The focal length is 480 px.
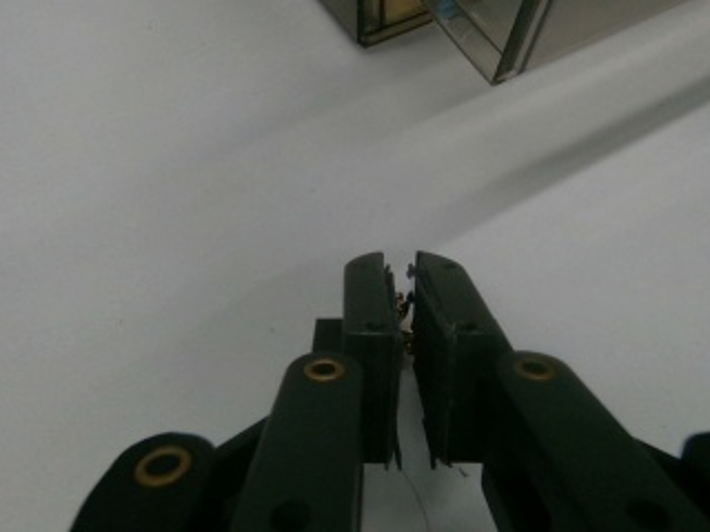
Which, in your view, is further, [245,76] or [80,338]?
[245,76]

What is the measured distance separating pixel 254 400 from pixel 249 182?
2.42 inches

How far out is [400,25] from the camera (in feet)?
0.527

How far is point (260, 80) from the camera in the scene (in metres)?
0.156

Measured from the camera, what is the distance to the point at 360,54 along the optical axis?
160 mm

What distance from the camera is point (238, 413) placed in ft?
0.362

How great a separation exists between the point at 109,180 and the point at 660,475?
0.144m

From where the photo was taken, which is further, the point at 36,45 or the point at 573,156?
the point at 36,45

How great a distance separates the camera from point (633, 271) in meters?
0.125

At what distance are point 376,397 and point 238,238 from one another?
71 millimetres

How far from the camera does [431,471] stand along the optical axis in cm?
10.5

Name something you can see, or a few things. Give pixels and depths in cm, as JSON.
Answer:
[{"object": "box", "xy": [453, 29], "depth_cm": 11.2}]

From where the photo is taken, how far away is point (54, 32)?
167mm

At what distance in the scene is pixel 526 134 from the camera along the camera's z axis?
14.5 centimetres

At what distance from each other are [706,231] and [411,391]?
97 millimetres

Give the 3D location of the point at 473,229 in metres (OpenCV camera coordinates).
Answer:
(0.032, -0.010, 0.131)

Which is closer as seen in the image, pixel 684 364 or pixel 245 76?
pixel 684 364

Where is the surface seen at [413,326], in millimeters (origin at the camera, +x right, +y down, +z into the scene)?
(12, 12, 96)
